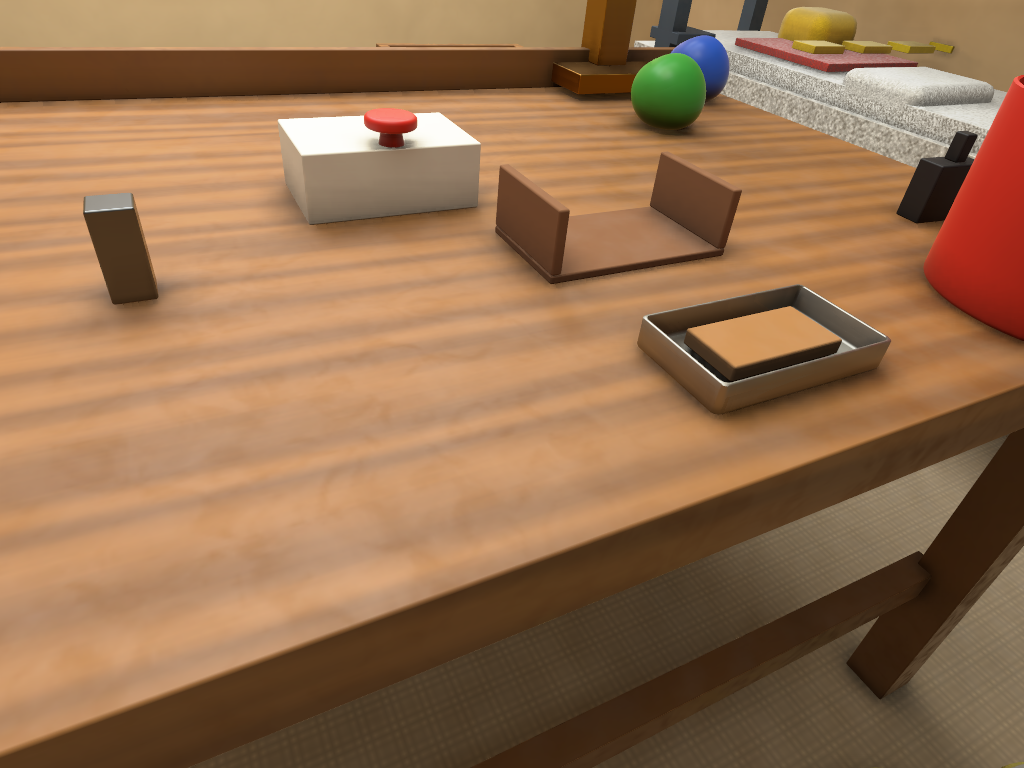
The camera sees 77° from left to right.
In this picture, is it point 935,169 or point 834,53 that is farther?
point 834,53

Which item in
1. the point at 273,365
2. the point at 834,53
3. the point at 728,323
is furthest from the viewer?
the point at 834,53

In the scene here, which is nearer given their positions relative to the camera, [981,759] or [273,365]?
[273,365]

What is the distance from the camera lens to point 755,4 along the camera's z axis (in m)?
2.37

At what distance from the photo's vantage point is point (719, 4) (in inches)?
109.15

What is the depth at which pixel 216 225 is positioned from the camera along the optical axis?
58.2 cm

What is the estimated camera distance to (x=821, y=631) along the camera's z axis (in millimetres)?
842

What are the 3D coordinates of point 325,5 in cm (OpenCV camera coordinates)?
(-70.2, -142.4, 244.2)

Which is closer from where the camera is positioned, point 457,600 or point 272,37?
point 457,600

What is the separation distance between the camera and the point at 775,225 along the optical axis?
0.69 metres

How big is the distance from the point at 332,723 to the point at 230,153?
2.615 ft

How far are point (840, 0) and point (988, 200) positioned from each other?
227.1 centimetres

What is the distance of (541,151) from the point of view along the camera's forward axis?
2.733ft

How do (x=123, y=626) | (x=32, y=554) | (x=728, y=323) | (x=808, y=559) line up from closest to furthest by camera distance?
(x=123, y=626)
(x=32, y=554)
(x=728, y=323)
(x=808, y=559)

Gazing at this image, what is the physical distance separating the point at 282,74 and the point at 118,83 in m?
0.21

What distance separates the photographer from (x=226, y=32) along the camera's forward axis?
2352 millimetres

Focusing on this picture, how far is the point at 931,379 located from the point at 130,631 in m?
0.52

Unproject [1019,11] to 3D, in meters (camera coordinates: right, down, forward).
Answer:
(1.437, -1.055, 1.839)

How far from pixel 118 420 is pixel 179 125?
57.6 centimetres

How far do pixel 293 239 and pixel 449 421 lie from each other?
0.921 ft

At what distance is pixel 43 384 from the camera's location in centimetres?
38.9

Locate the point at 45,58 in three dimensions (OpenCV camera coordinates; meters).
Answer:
(-0.578, -0.404, 0.805)

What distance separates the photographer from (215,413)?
38.0 cm
